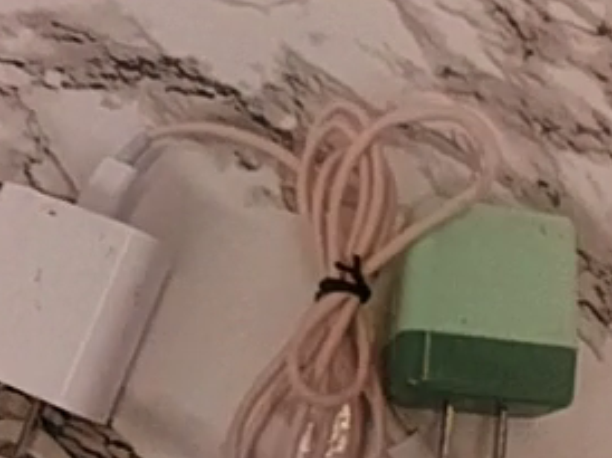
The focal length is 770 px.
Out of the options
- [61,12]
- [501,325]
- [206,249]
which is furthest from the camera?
[61,12]

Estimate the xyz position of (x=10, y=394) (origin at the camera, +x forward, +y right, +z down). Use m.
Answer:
(0.177, -0.073, 0.040)

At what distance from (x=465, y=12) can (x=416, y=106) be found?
37mm

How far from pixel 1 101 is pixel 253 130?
71 mm

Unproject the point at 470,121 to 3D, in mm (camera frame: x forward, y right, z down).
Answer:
(206, 45, -29)

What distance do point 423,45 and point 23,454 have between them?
151 mm

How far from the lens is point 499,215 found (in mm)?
171

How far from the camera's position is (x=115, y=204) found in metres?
0.182

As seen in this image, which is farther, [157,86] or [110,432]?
[157,86]

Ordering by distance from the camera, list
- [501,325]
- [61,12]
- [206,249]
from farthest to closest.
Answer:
[61,12], [206,249], [501,325]

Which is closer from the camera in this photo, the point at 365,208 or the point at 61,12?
the point at 365,208

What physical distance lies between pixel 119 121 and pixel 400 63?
0.079 metres

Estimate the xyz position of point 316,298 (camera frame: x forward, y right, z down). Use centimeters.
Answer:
(17.6, 0.2, 1.6)

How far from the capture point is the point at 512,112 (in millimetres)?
209

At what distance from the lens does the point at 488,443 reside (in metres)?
0.178

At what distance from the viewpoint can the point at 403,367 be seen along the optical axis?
0.163 metres

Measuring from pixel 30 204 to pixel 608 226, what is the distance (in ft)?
0.486

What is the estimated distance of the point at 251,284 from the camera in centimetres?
18.9

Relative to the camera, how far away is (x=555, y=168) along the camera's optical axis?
20.4cm

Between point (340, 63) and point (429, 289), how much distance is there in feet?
0.251

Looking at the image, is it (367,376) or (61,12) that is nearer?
(367,376)

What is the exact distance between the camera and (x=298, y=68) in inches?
8.23

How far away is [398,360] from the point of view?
163 millimetres
